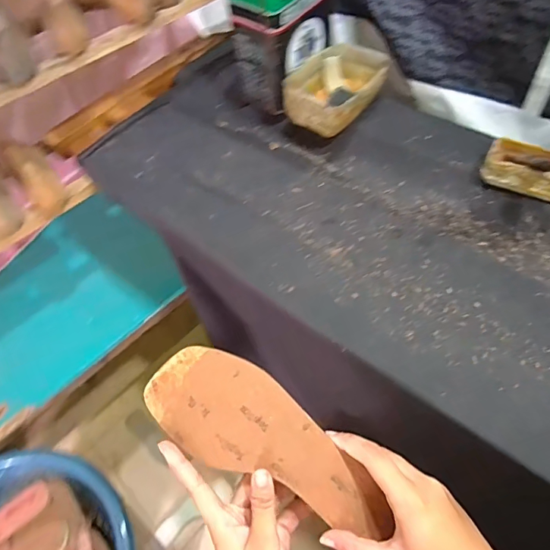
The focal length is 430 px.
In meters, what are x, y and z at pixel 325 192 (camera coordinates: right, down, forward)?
(0.077, -0.129, 0.669)

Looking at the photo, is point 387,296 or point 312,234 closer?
point 387,296

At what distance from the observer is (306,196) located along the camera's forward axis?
0.671 m

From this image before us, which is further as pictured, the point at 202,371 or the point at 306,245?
the point at 306,245

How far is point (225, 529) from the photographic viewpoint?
334 mm

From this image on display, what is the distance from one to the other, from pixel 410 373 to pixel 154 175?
1.580 feet

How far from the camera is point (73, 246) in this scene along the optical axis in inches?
38.31

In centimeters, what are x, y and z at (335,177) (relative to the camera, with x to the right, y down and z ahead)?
(10.1, -16.5, 72.3)

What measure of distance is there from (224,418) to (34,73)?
1.776 feet

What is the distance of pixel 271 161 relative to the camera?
0.727 metres

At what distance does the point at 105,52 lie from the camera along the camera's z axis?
635mm

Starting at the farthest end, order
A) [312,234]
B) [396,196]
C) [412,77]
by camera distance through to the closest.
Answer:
[412,77], [396,196], [312,234]

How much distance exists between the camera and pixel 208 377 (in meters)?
0.373

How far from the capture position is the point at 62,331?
0.852 m

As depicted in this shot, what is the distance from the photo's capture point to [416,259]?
0.588 m

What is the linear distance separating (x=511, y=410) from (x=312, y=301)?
0.248m

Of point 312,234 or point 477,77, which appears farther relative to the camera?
point 477,77

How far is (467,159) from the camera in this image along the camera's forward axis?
73.5 centimetres

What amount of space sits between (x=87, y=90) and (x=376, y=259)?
0.800 metres

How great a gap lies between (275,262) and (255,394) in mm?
265

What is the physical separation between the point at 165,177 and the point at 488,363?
0.526m

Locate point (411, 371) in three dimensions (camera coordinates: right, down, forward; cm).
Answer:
(15.4, 10.8, 50.1)

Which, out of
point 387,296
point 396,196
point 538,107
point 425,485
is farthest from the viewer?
point 538,107
